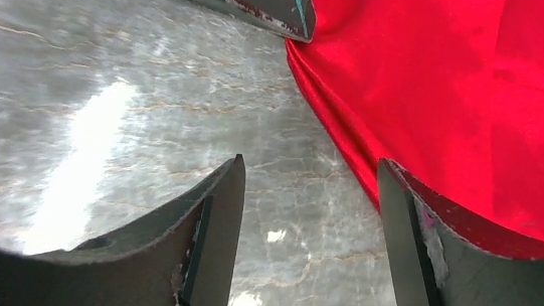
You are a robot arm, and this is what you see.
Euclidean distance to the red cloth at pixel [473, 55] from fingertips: 145 mm
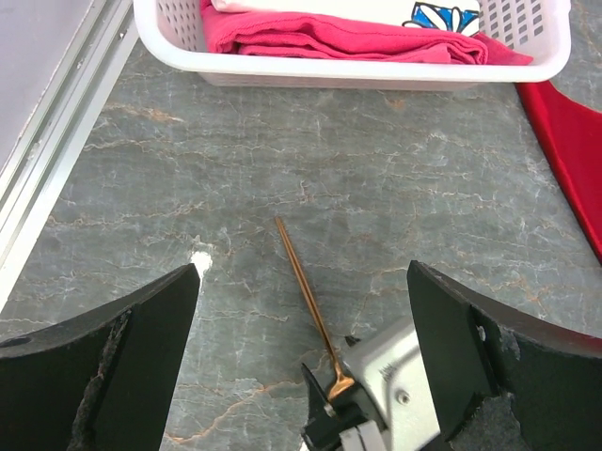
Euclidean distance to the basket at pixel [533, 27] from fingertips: 333 mm
